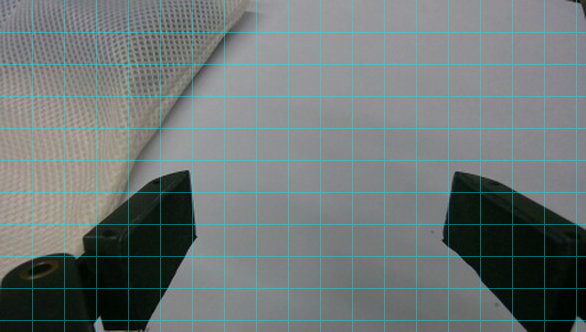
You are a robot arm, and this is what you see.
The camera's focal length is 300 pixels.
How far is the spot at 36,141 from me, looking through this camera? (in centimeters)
18.3 centimetres
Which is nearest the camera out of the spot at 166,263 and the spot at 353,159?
The spot at 166,263
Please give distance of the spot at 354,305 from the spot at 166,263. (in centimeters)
10.1 centimetres
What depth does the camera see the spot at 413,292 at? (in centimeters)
14.7 centimetres
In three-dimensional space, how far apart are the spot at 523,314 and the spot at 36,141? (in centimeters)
24.5 centimetres
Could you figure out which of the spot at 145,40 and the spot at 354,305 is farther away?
The spot at 145,40
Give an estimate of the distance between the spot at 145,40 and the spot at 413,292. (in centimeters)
22.1 centimetres
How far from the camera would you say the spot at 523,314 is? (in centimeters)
7.1 centimetres
